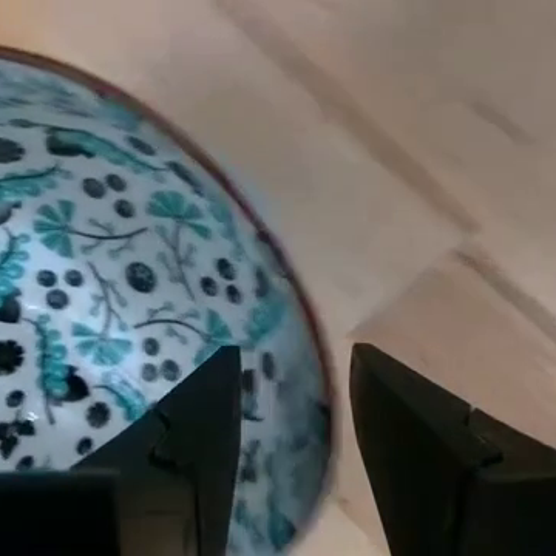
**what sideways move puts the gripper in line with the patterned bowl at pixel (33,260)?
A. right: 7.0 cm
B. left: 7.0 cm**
B.

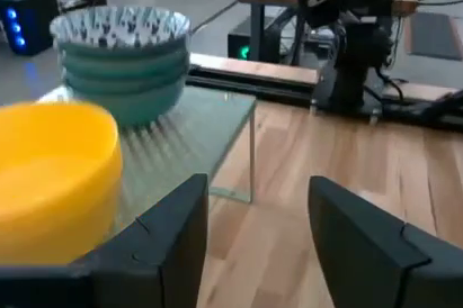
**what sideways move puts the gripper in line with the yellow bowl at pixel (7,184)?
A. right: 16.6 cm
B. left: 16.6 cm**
B.

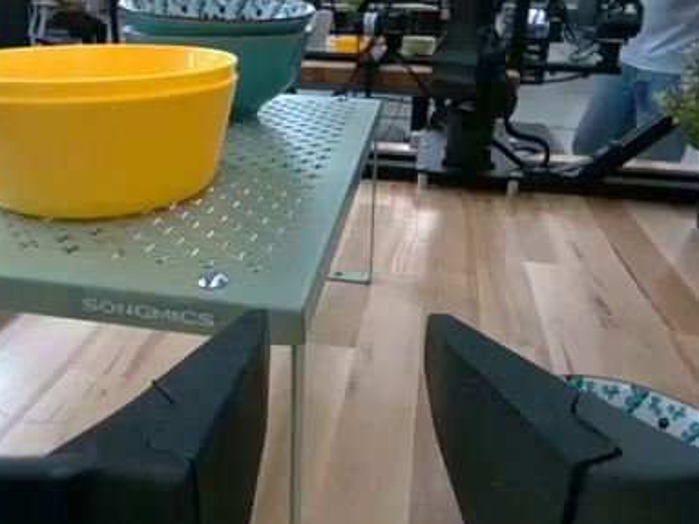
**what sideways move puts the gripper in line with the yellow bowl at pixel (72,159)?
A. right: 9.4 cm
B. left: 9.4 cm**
B.

